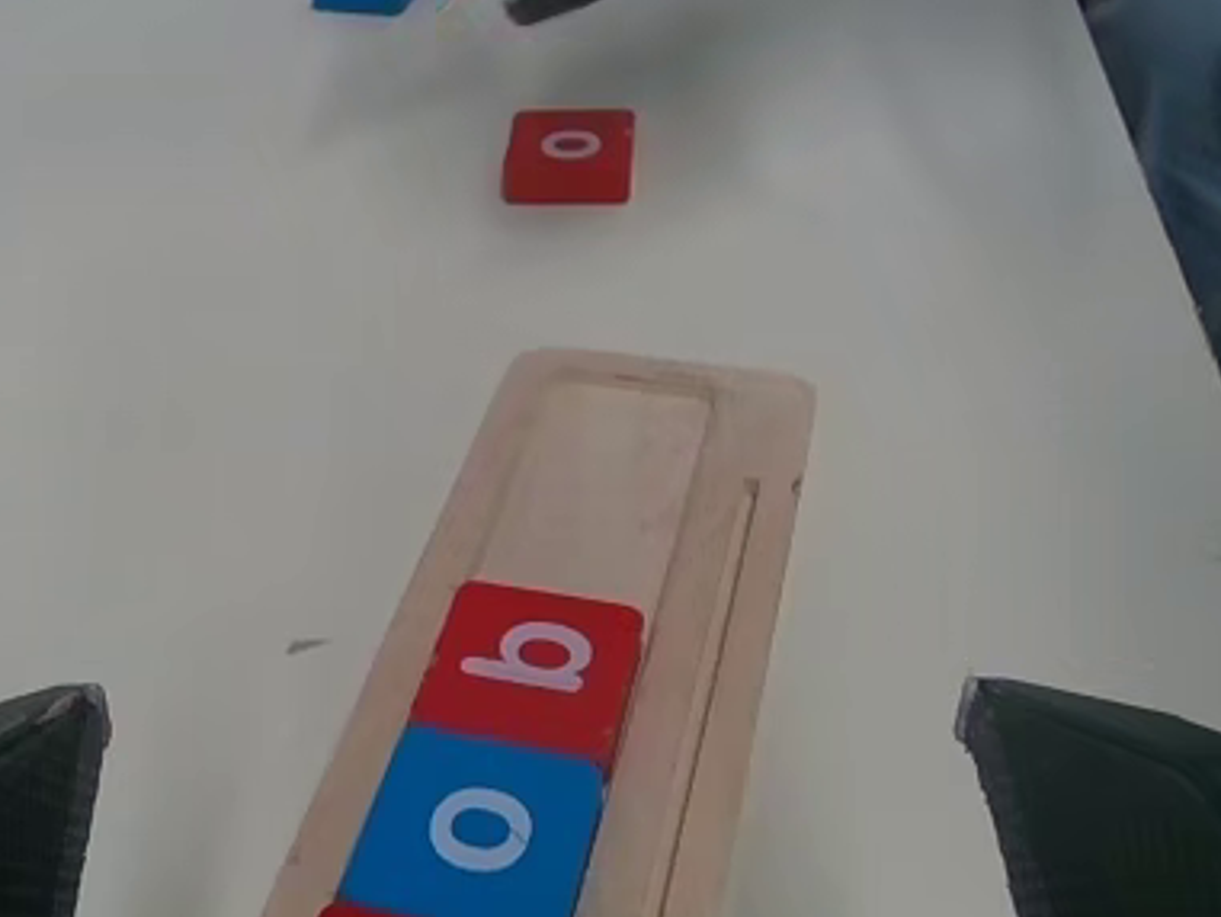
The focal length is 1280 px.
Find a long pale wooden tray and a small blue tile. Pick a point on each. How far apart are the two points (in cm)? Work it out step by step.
Long pale wooden tray: at (623, 479), depth ≈ 20.0 cm
Small blue tile: at (475, 844), depth ≈ 14.8 cm
Offset across the image ≈ 5.4 cm
Depth offset = 20.0 − 14.8 = 5.2 cm
Total distance = √(offset across the image² + depth offset²) = √(5.4² + 5.2²) = 7.5 cm
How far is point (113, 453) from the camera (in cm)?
23.8
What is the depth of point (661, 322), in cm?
25.3
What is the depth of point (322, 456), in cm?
23.2
